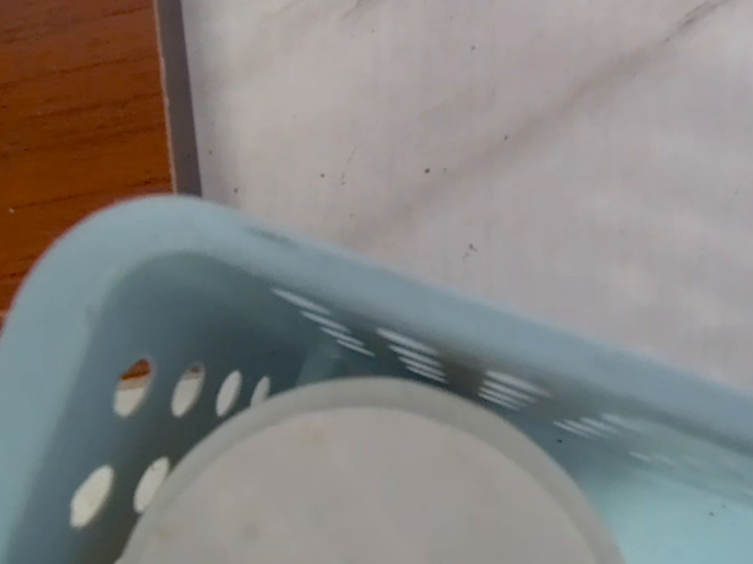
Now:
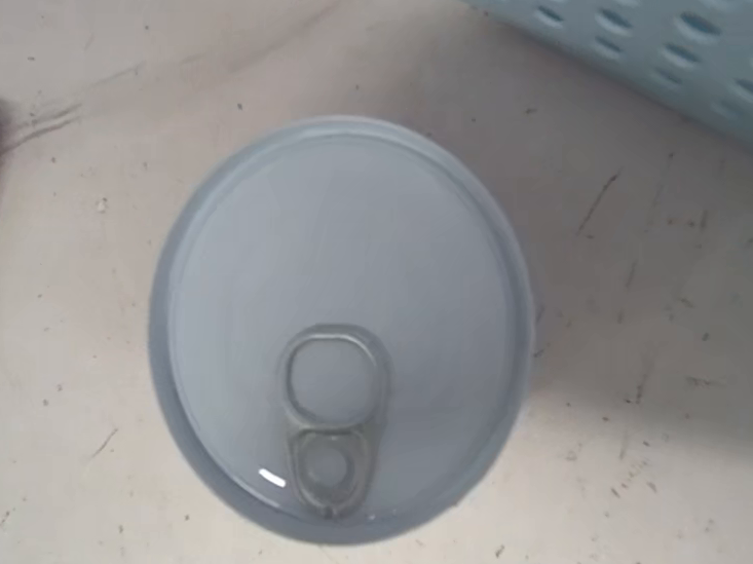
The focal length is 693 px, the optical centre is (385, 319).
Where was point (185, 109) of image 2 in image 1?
out of view
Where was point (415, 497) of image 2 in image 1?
out of view
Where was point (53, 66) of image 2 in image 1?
out of view
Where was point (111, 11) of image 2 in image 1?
out of view
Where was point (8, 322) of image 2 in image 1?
out of view
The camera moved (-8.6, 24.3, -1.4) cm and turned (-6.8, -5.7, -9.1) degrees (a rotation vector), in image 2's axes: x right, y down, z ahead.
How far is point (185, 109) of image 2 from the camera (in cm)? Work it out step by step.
Same point in image 1: out of view, so can't triangulate
Depth ≈ 20.5 cm
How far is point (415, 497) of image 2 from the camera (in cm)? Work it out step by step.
Same point in image 1: out of view, so can't triangulate
Depth ≈ 12.9 cm
